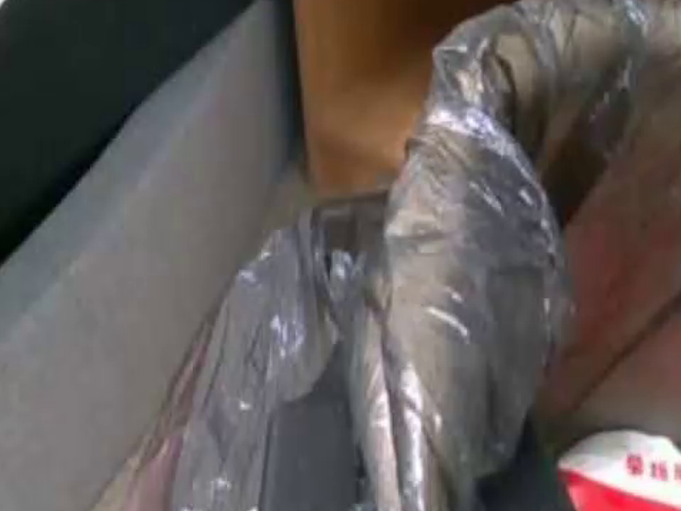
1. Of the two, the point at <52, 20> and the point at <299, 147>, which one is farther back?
Between the point at <52, 20> and the point at <299, 147>, the object deeper in the scene is the point at <299, 147>.
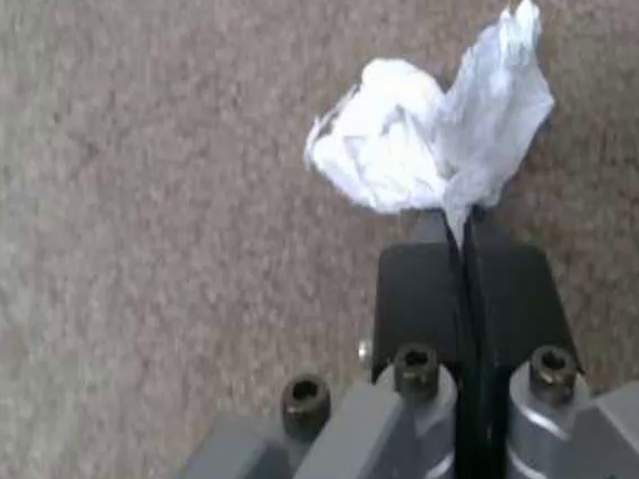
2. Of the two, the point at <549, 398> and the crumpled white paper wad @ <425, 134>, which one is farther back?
Between the point at <549, 398> and the crumpled white paper wad @ <425, 134>, the object deeper in the scene is the crumpled white paper wad @ <425, 134>.
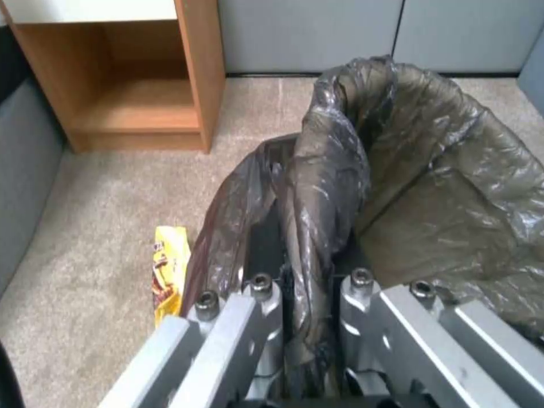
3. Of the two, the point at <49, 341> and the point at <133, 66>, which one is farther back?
Between the point at <49, 341> and the point at <133, 66>, the object deeper in the scene is the point at <133, 66>.
